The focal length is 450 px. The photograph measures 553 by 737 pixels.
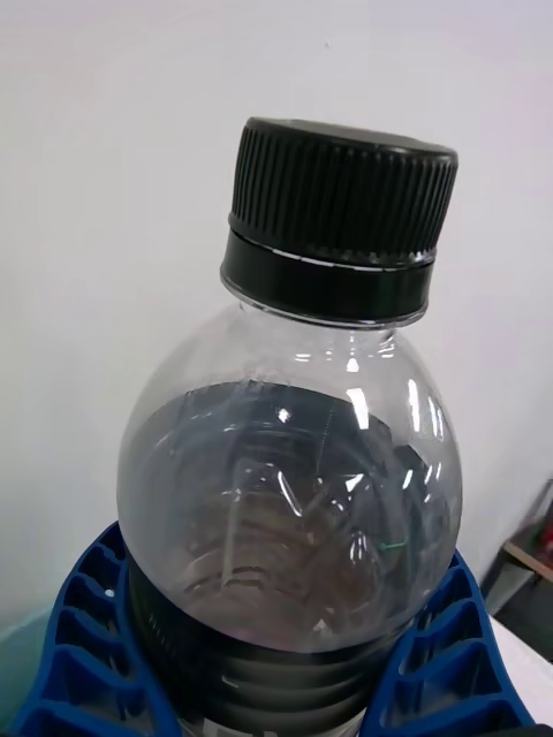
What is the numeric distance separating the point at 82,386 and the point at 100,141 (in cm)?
11.7

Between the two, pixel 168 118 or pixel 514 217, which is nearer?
pixel 168 118

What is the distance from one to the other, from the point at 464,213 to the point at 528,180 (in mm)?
117

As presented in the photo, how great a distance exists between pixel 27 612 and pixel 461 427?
0.582 m

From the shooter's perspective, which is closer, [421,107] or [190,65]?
[190,65]

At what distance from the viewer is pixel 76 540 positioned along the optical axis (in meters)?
0.272

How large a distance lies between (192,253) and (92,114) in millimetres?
79

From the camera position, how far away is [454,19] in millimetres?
318

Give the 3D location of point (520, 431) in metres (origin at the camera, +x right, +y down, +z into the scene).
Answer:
(0.491, 0.121, 0.901)

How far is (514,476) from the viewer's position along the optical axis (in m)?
1.045

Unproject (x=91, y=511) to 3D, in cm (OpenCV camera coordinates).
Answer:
(-11.0, 8.5, 27.1)

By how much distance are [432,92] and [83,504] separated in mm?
373

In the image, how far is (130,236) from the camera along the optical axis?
22.1cm

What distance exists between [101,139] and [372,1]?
0.638 feet

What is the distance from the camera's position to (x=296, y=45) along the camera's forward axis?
0.246 metres

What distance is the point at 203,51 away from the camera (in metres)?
0.213

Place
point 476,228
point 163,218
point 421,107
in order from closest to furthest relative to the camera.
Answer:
point 163,218 < point 421,107 < point 476,228

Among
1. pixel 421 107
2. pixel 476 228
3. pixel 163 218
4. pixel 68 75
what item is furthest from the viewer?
pixel 476 228

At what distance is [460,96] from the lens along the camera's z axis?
0.356 metres

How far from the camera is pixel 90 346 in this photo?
0.228m

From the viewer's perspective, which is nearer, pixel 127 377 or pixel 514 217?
pixel 127 377

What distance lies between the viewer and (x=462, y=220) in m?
0.430

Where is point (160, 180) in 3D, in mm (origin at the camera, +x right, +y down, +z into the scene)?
(-56, -94, 222)
